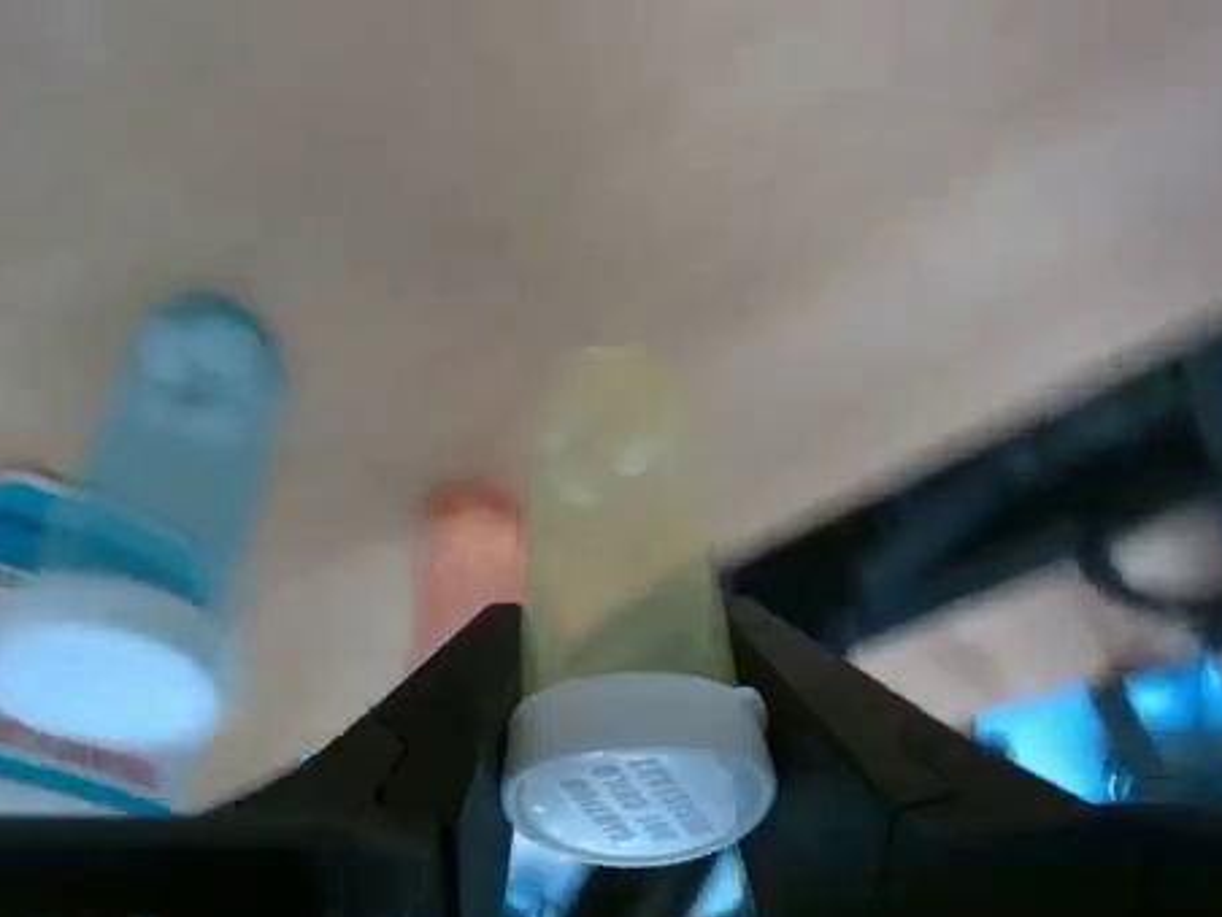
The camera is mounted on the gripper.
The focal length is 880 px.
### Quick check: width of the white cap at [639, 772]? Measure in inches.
1 inch, roughly.

